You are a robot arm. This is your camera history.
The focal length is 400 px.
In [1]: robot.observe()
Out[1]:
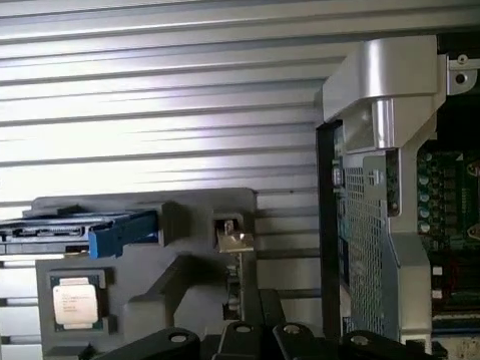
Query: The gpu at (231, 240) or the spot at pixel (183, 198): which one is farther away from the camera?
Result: The spot at pixel (183, 198)
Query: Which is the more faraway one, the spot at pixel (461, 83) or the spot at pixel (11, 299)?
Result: The spot at pixel (11, 299)
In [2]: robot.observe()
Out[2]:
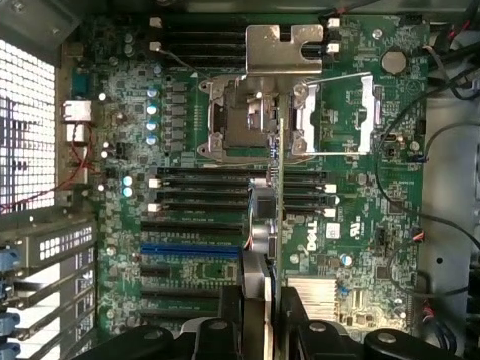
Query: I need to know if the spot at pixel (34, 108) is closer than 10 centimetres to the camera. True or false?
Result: False
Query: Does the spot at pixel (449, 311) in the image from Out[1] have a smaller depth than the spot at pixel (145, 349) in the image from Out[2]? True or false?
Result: False
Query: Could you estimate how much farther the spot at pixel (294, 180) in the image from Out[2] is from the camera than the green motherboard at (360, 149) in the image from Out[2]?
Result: About 4.5 centimetres
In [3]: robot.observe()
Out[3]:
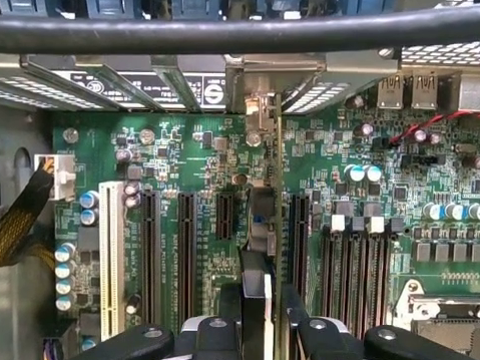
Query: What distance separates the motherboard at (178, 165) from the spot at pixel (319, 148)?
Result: About 7.8 centimetres
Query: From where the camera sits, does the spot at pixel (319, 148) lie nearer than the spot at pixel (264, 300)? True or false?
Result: False
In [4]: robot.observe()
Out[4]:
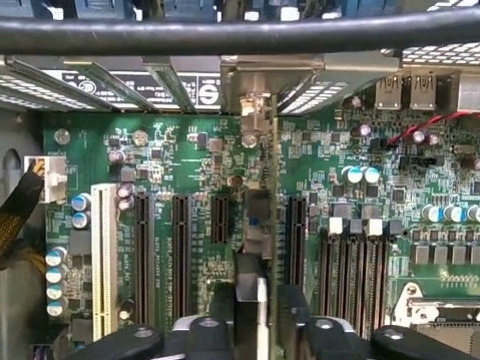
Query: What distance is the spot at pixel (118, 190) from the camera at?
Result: About 20.5 centimetres
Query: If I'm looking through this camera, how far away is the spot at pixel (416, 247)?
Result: About 21.6 centimetres
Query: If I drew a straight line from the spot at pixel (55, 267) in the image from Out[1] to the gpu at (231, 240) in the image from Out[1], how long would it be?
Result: About 22.0 centimetres
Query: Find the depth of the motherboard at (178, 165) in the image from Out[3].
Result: About 21.8 centimetres
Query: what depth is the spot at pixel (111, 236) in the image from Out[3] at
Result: About 20.7 centimetres
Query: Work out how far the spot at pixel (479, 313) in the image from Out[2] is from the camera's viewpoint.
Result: About 28.1 centimetres
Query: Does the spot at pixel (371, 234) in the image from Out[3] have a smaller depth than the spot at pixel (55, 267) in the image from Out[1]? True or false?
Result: True
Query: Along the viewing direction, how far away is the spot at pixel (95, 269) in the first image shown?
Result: About 37.1 centimetres
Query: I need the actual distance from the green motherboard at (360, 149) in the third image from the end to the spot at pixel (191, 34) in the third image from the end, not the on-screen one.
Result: About 17.3 centimetres
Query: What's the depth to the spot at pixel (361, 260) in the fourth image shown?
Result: About 21.6 centimetres
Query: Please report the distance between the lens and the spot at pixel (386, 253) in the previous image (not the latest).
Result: About 22.1 centimetres
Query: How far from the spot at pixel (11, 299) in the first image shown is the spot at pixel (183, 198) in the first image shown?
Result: About 21.0 centimetres
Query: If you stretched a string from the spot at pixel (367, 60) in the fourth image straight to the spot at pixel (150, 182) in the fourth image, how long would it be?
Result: About 14.0 centimetres
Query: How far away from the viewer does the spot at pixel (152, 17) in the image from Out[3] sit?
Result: About 10.3 centimetres
